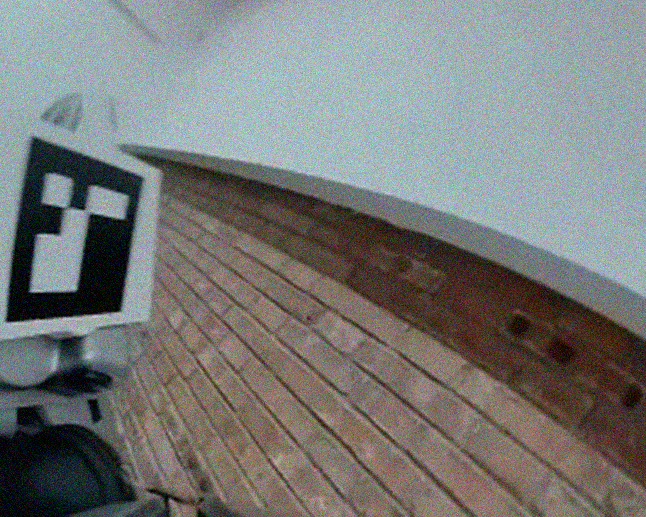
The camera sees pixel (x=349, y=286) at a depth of 30.5 in.
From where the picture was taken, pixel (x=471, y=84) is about 28.8 in away.
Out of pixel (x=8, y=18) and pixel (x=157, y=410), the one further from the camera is pixel (x=8, y=18).
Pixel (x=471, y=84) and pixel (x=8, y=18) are 97.2 in apart.
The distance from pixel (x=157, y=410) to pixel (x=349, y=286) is 22.1 in.
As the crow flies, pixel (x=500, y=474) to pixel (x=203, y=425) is 22.5 in.
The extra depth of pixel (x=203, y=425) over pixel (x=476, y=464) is 9.1 in.
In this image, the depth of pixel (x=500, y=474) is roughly 18.3 in.
